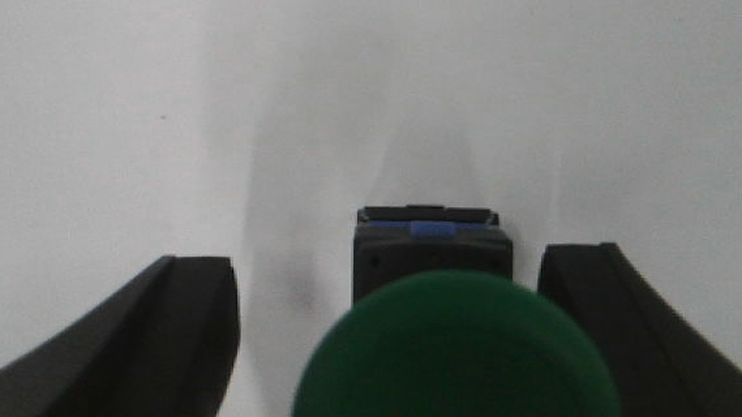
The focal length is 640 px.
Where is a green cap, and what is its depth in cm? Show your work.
Location: (454, 368)
Opposite edges: (307, 369), (607, 369)
Size in the image = 607 - 307 = 300 px
Real size ≈ 3.6 cm
Depth = focal length × real size / size in the image = 640 × 3.6 / 300 = 7.7 cm
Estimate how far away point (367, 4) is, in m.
0.155
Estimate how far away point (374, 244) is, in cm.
12.0
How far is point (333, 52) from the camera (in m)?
0.156
